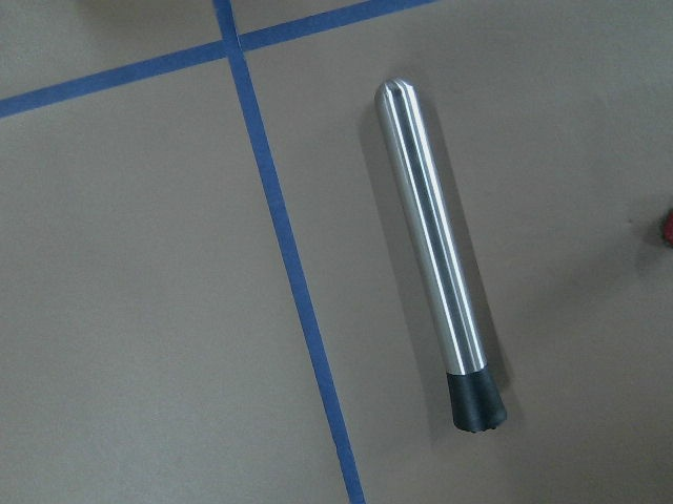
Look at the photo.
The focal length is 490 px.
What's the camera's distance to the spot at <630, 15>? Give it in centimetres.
28.2 cm

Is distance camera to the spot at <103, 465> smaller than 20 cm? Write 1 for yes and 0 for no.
0

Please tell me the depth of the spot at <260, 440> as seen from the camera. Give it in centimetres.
30.9 cm

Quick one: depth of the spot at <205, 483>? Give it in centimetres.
31.1 cm

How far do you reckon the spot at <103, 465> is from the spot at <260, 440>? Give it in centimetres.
10.1 cm

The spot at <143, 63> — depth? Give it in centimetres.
28.1 cm

